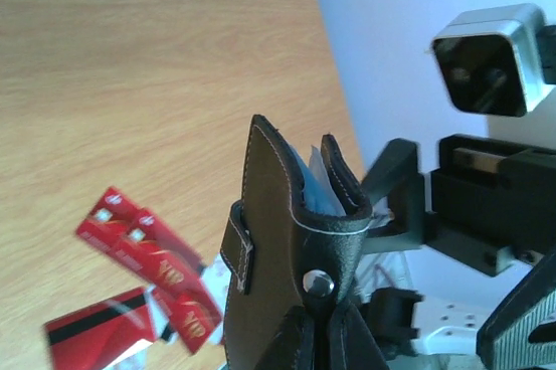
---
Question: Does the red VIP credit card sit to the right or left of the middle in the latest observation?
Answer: left

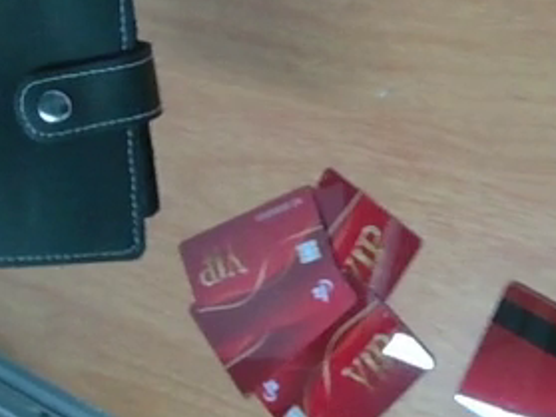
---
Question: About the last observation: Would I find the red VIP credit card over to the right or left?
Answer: right

